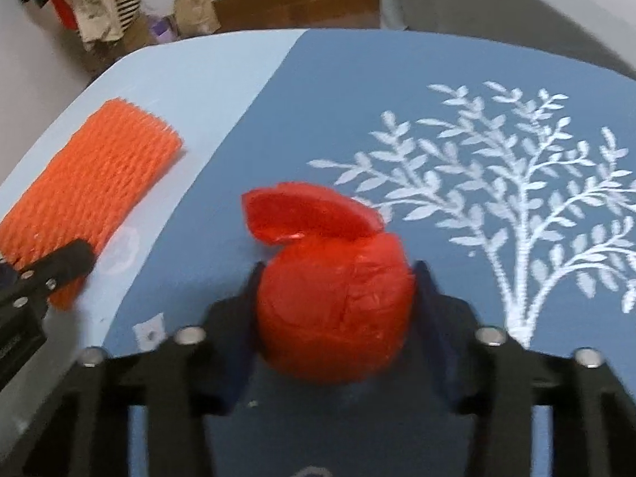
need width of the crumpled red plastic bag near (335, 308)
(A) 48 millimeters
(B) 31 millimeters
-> A
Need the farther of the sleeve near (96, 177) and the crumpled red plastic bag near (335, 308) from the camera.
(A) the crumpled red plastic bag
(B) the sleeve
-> B
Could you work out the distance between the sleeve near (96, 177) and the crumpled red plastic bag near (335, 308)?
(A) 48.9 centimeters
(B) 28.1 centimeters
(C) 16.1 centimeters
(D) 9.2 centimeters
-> C
